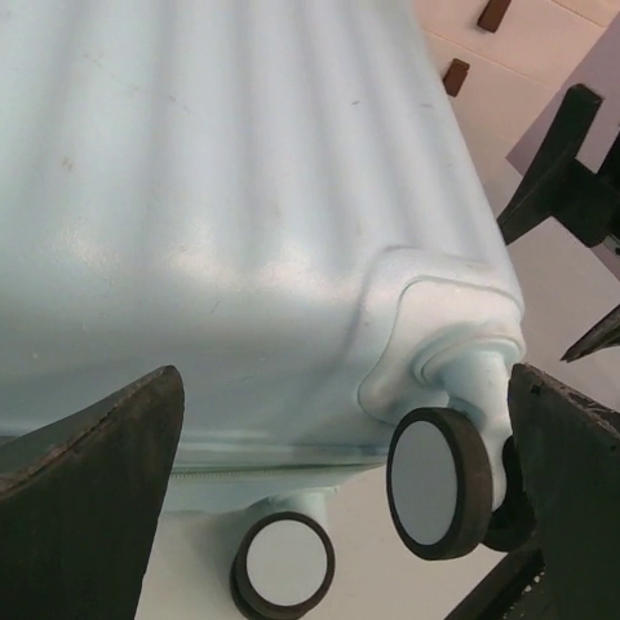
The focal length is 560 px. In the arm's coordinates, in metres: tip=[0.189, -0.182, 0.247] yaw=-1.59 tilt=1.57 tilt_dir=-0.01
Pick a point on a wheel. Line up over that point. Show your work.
Wheel: at (438, 461)
Where the gripper would land: (178, 588)
Offset right in the image ~ 0.055 m
Offset up in the image ~ 0.005 m
Image right, in the arm's axes = (cos(yaw), sin(yaw)) = (cos(-1.59), sin(-1.59)) = (-0.019, -1.000)
Image up, in the arm's axes = (-sin(yaw), cos(yaw)) = (1.000, -0.019)
Move = offset right * image right + offset up * image up = 0.055 * (-0.019, -1.000) + 0.005 * (1.000, -0.019) = (0.004, -0.055) m
Goal = tip + move = (0.189, -0.182) + (0.004, -0.055) = (0.193, -0.237) m
Length of the move = sqrt(0.004**2 + (-0.055)**2) = 0.055 m
Lined up to begin with (within 0.02 m)? 0.055 >= 0.02, so no
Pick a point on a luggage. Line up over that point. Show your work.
Luggage: at (133, 186)
Where the gripper would land: (178, 588)
Offset right in the image ~ -0.066 m
Offset up in the image ~ 0.047 m
Image right, in the arm's axes = (cos(yaw), sin(yaw)) = (cos(-1.59), sin(-1.59)) = (-0.019, -1.000)
Image up, in the arm's axes = (-sin(yaw), cos(yaw)) = (1.000, -0.019)
Move = offset right * image right + offset up * image up = -0.066 * (-0.019, -1.000) + 0.047 * (1.000, -0.019) = (0.048, 0.065) m
Goal = tip + move = (0.189, -0.182) + (0.048, 0.065) = (0.237, -0.117) m
Length of the move = sqrt(0.048**2 + 0.065**2) = 0.081 m
Lined up to begin with (within 0.02 m)? 0.081 >= 0.02, so no
